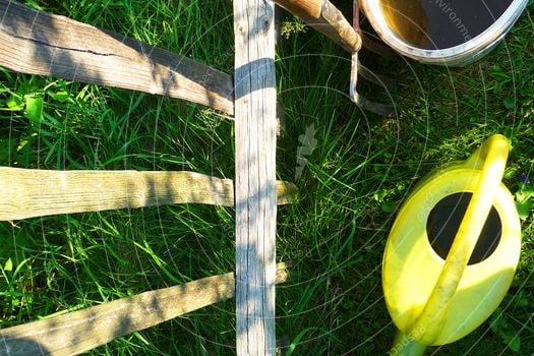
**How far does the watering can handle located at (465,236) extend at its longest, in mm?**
Approximately 280mm.

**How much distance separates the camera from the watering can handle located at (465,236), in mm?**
Approximately 1162mm.

